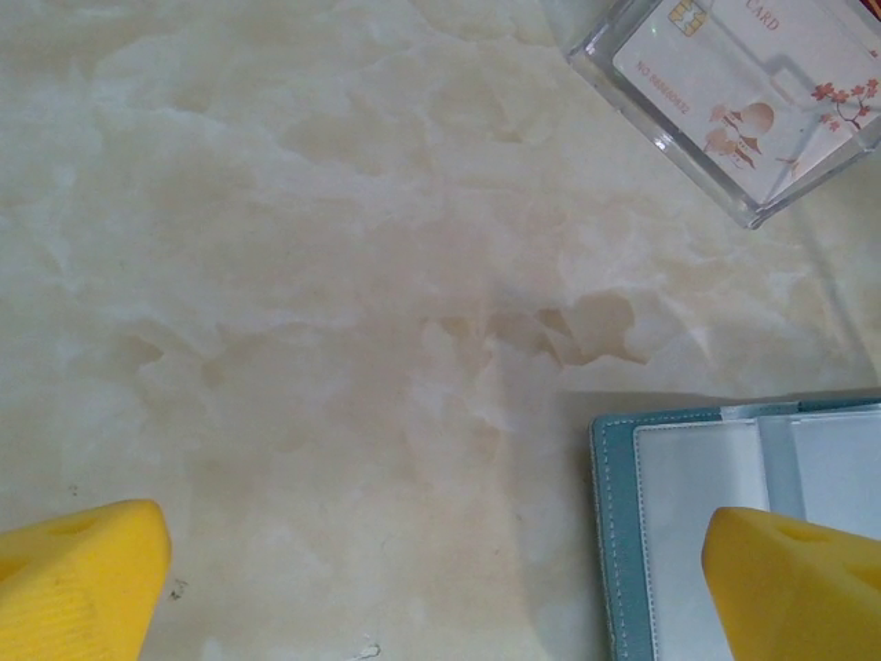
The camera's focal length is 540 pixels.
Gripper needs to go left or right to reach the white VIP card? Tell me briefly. Right, I think.
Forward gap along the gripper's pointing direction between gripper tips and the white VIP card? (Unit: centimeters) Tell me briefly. Something like 15.3 centimetres.
